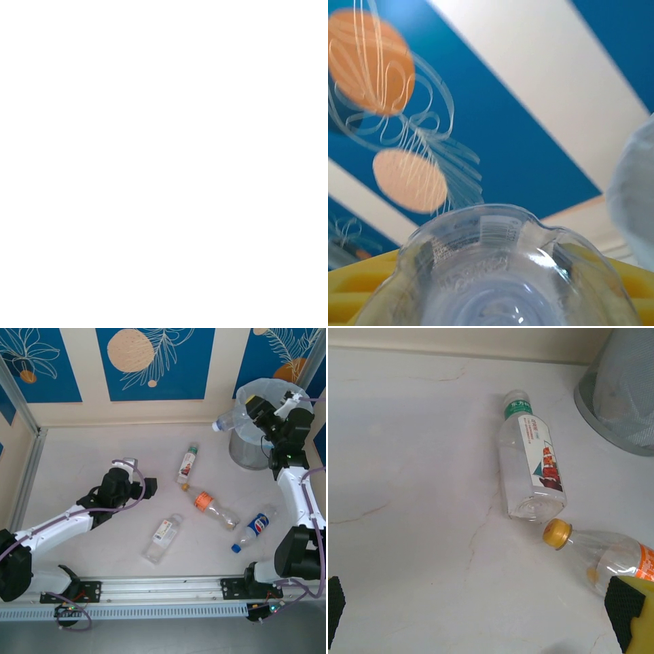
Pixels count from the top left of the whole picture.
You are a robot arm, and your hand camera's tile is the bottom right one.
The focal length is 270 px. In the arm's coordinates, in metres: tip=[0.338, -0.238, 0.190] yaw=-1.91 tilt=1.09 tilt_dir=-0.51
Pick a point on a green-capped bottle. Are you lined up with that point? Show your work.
Green-capped bottle: at (530, 464)
Where the gripper would land if lowered straight down: (413, 642)
Error right in the picture ≈ 0.100 m
Error up in the picture ≈ 0.165 m
Picture right, in the arm's axes = (cos(yaw), sin(yaw)) = (cos(-1.91), sin(-1.91)) = (-0.333, -0.943)
Picture up, in the arm's axes = (-sin(yaw), cos(yaw)) = (0.943, -0.333)
Move = error right × picture right + error up × picture up = 0.100 × (-0.333, -0.943) + 0.165 × (0.943, -0.333) = (0.122, -0.149) m
Target = tip + move = (0.338, -0.238) + (0.122, -0.149) = (0.460, -0.387) m
Length of the move = √(0.122² + (-0.149)²) = 0.193 m
Lined up (within 0.02 m)? 0.193 ≥ 0.02, so no
